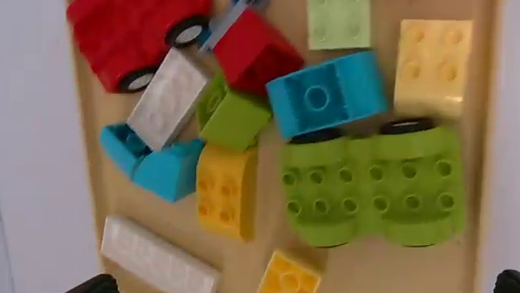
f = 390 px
1. Sweeping your eyes across this photo in one direction, from which side, left or right, should you start so that the black wheel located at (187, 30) is seen before the yellow brick located at (434, 47)?
left
2. Which would take less wrapping paper to cover completely, the black wheel or the yellow block located at (227, 171)?
the black wheel
3. A speaker who always confuses left and right asks for 'the left one' of the black wheel and the yellow brick located at (434, 47) in this picture. Which do they actually want, the black wheel or the yellow brick located at (434, 47)?
the yellow brick
4. At the same range, which of the yellow block located at (227, 171) or the black wheel would return more points to a depth camera?
the yellow block
5. A horizontal line sweeps down the photo from the top edge. Which of the yellow block located at (227, 171) or the yellow brick located at (434, 47) does it touch first?
the yellow brick
